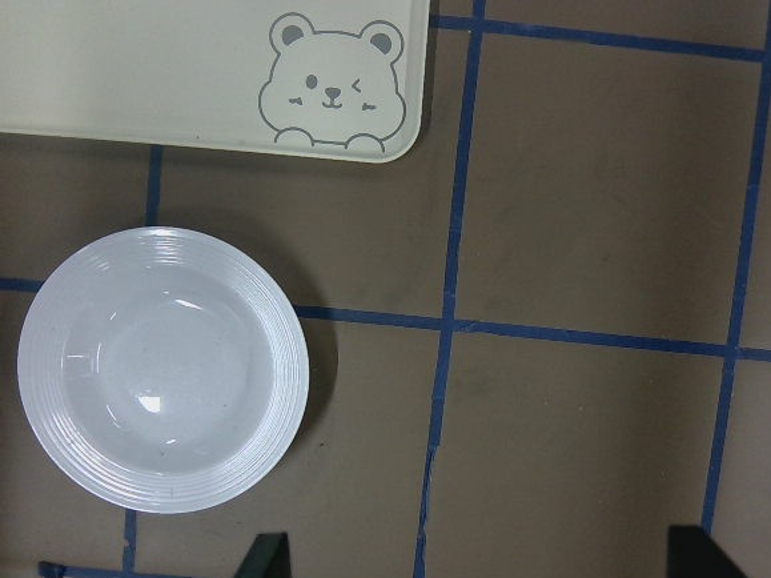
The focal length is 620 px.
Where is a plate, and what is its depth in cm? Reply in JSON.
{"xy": [164, 353], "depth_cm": 50.3}
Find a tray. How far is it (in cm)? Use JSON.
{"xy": [317, 79], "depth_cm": 48.9}
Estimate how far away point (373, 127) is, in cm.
49.4
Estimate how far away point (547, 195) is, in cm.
50.3
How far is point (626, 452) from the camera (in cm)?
52.3
